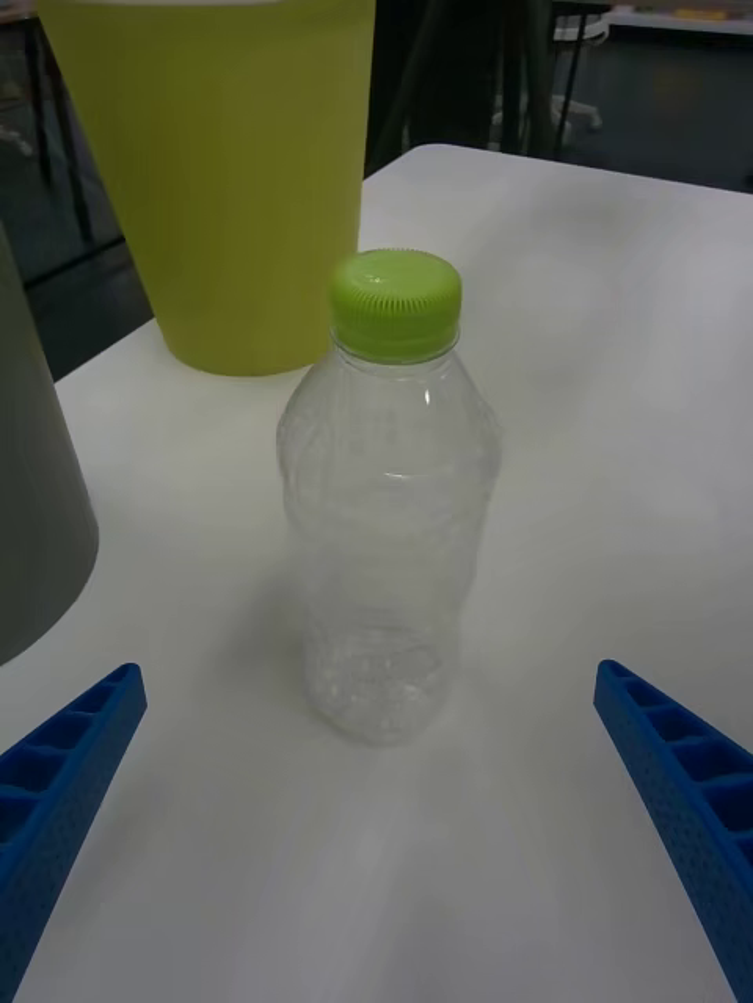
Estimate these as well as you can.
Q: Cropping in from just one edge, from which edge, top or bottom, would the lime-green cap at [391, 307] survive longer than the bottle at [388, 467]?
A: bottom
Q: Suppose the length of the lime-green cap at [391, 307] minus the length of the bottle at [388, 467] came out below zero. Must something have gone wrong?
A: no
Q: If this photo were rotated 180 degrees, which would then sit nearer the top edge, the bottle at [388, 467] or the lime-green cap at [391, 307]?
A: the bottle
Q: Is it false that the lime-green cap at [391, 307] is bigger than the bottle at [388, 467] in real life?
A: yes
